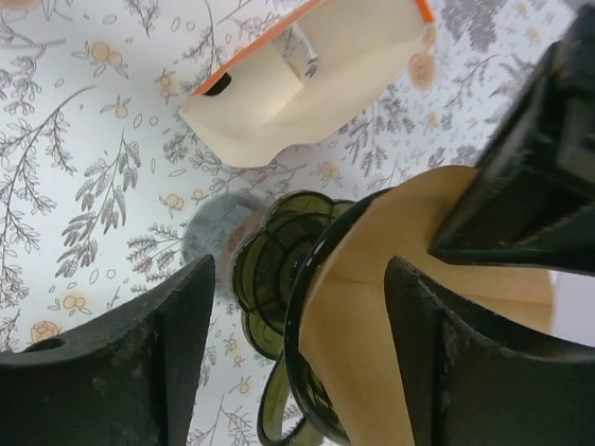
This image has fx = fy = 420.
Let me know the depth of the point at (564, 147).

The camera sees the point at (564, 147) at a depth of 9.4 cm.

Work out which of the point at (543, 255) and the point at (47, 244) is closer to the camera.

In the depth comparison of the point at (543, 255) and the point at (47, 244), the closer one is the point at (543, 255).

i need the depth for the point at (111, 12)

Looking through the camera, the point at (111, 12) is about 29.1 cm away.

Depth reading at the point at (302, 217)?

The point at (302, 217) is at a depth of 23.2 cm.

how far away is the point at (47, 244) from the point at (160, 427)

In the real scene, the point at (160, 427) and the point at (47, 244) are separated by 23.7 cm, point to point.

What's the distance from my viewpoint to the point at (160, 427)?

The depth of the point at (160, 427) is 9.5 cm.

